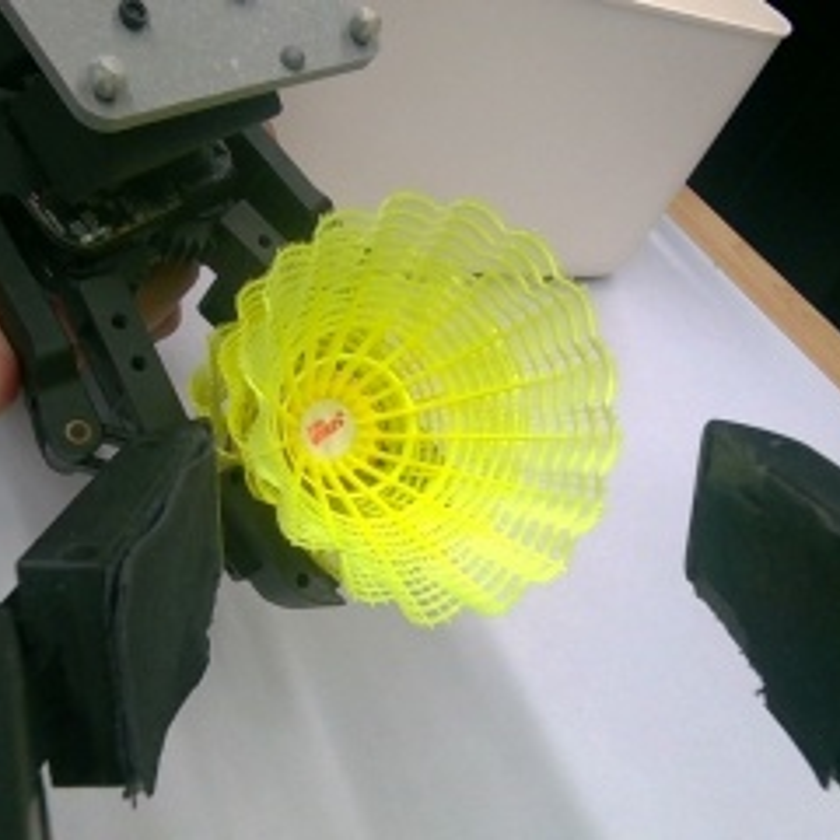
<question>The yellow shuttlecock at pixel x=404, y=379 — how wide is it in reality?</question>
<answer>Just about 69 millimeters.</answer>
